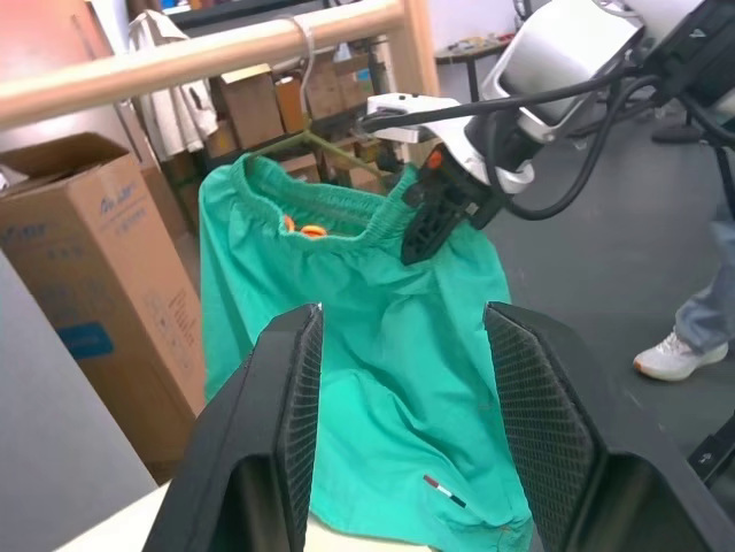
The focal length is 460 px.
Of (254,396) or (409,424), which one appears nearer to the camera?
(254,396)

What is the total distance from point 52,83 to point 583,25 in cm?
31.2

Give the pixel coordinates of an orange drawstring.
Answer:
[315,231]

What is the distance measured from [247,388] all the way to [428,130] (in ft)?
0.79

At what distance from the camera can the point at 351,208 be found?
36.5 centimetres

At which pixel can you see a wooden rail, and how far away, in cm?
[194,51], 29.7 cm

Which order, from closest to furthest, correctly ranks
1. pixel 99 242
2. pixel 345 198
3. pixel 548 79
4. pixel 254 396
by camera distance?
pixel 254 396 < pixel 548 79 < pixel 345 198 < pixel 99 242

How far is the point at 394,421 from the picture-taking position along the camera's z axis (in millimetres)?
371

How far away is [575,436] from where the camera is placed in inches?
2.51

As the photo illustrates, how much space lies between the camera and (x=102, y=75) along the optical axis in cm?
27.9

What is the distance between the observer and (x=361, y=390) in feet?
1.27

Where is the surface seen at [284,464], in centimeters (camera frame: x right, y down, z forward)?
(-1.1, 2.5, 6.2)

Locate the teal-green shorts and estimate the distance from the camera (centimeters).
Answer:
(379, 344), 38.5 centimeters

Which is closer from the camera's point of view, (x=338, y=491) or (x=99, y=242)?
(x=338, y=491)

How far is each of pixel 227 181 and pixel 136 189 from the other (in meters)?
0.99

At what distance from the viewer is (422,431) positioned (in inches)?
14.28

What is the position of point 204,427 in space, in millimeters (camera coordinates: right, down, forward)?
(-23, 21, 64)

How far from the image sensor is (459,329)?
1.107ft

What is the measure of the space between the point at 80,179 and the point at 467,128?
1063mm

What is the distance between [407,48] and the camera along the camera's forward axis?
1.080ft
